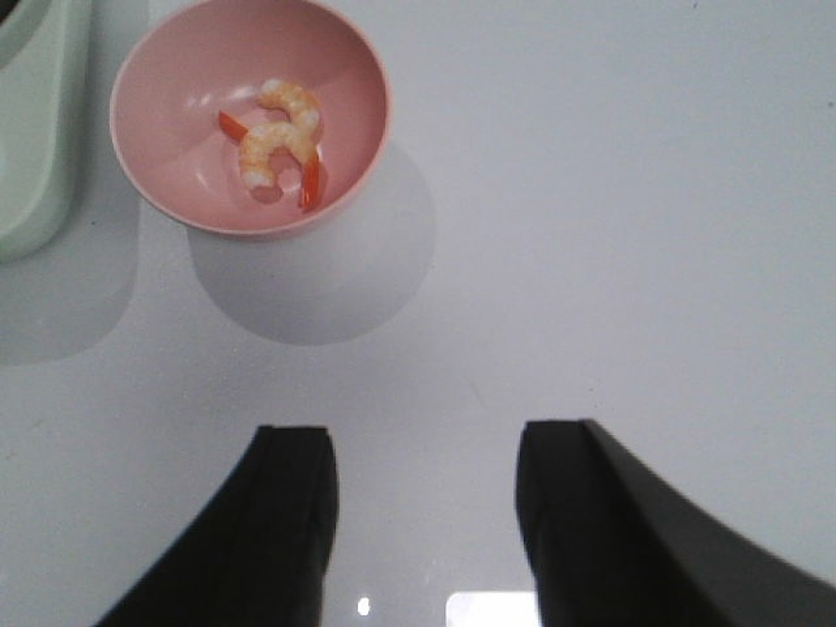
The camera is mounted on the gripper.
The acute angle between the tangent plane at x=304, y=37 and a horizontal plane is 71°.
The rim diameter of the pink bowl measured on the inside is 12.6 centimetres.
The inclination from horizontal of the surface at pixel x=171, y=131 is 62°.
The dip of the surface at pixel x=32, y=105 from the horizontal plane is 2°.
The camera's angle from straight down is 14°.
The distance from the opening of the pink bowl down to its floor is 5.2 centimetres.
